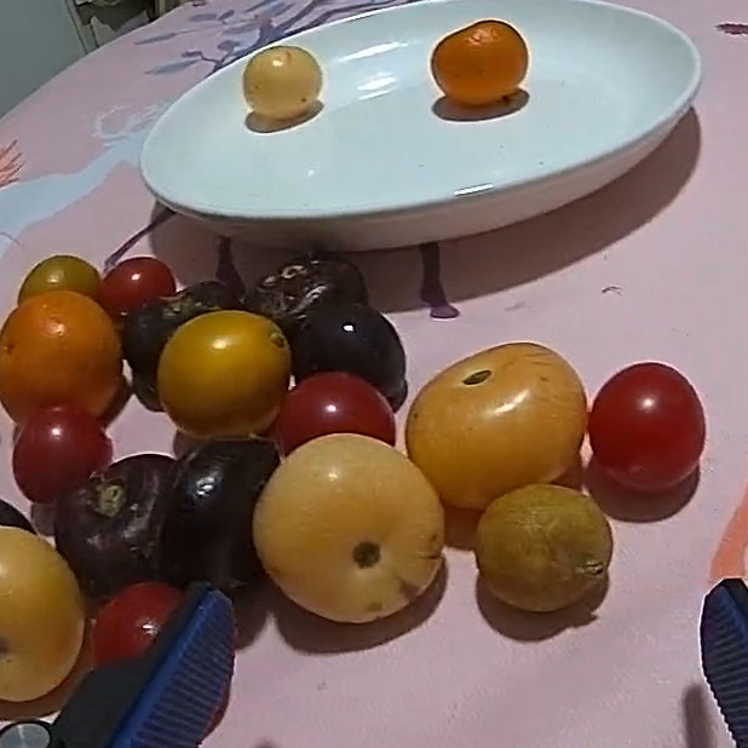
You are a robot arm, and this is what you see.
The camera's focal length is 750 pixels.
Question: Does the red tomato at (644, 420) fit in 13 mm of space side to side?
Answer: no

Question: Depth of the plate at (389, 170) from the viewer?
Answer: The depth is 310 mm.

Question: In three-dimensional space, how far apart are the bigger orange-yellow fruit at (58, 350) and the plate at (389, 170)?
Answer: Close to 163 mm.

